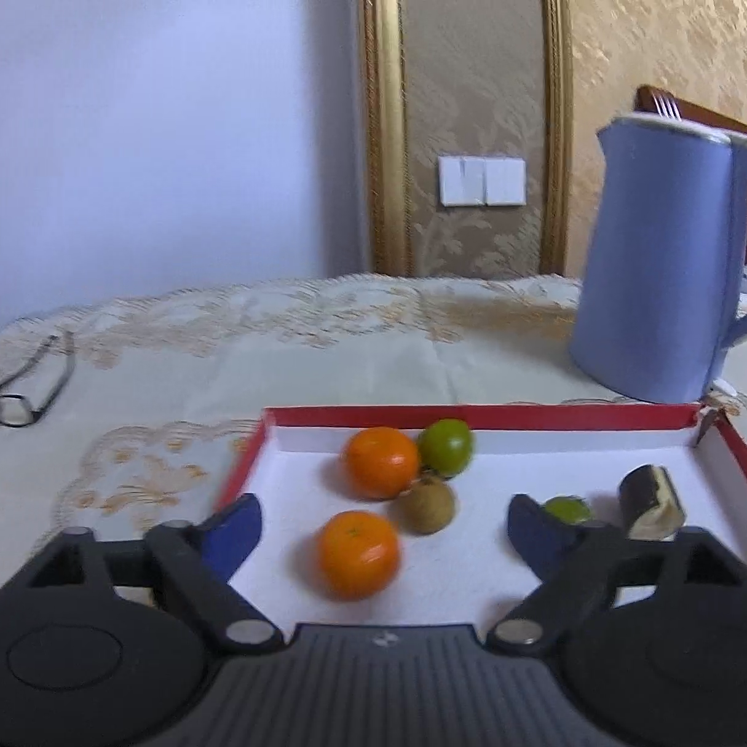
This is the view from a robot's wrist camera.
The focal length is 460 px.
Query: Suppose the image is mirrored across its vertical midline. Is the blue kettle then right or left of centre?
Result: left
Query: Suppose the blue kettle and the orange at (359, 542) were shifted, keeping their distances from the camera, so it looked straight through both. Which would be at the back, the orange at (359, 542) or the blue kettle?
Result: the blue kettle
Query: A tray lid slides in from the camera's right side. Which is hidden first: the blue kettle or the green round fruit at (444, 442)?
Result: the blue kettle
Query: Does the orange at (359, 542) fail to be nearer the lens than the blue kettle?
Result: no
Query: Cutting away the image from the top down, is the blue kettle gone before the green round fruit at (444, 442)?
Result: yes
